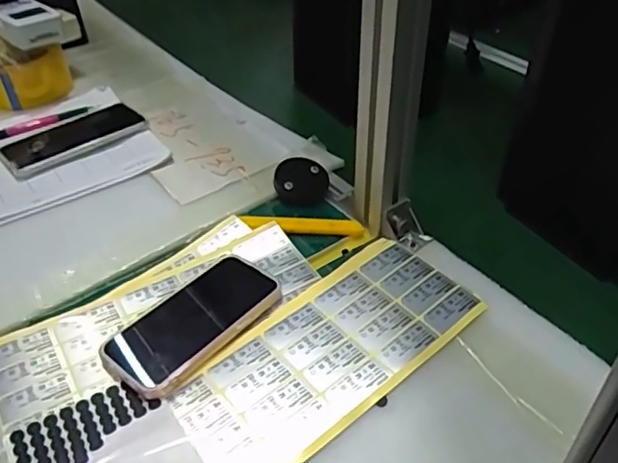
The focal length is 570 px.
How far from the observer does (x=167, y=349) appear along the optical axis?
19.61 inches

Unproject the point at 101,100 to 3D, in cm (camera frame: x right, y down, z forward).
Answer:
(-27.3, -17.4, 77.6)

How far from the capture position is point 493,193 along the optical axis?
65.7 centimetres

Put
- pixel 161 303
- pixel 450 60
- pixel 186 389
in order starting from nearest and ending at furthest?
pixel 186 389, pixel 161 303, pixel 450 60

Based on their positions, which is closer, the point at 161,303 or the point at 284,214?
the point at 161,303

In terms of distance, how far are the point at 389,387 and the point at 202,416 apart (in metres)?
0.143

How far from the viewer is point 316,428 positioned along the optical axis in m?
0.422

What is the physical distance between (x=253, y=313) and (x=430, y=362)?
0.155 metres

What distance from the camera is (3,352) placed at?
486mm

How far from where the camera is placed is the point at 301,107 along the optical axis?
88.3 cm

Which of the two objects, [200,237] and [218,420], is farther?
[200,237]

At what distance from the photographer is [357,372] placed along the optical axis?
0.453 m

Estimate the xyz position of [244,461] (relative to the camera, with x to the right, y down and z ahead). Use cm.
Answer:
(-4.5, 16.1, 40.5)

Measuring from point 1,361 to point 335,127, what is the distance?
586mm

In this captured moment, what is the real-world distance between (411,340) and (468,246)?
0.751 ft

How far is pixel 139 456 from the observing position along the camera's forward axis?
394 millimetres

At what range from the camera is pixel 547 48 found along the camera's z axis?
517 mm

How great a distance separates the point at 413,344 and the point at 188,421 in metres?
0.186

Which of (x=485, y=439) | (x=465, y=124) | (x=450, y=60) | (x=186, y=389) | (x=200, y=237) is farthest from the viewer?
(x=450, y=60)

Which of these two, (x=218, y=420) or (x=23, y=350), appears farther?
(x=23, y=350)

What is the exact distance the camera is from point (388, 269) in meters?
0.532

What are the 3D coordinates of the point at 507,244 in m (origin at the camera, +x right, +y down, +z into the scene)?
(0.224, 0.014, 0.636)

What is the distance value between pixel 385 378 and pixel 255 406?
0.103m
